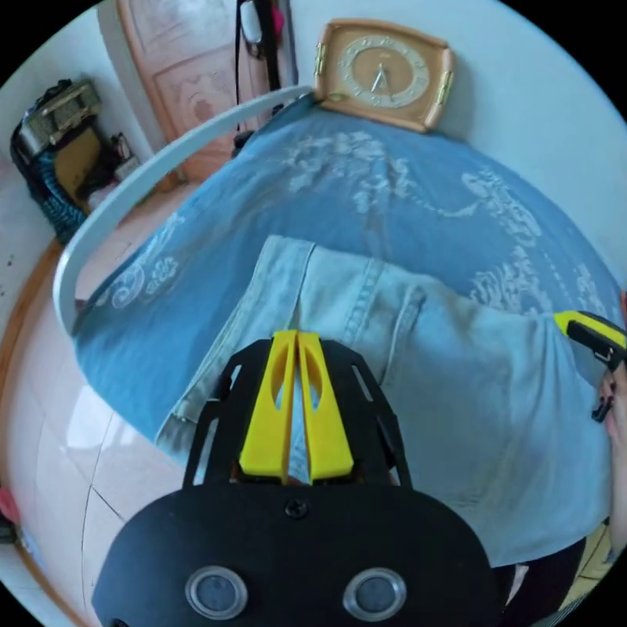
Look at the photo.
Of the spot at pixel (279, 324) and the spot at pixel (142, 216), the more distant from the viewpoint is the spot at pixel (142, 216).
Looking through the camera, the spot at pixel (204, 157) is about 153.0 cm away.
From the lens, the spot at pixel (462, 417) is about 24.5 cm away.
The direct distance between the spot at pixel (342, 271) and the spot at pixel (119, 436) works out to 157.2 cm.
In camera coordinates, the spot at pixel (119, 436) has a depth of 87.9 cm.
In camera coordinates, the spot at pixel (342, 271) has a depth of 28.8 cm.
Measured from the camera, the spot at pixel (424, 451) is 22.0 cm away.
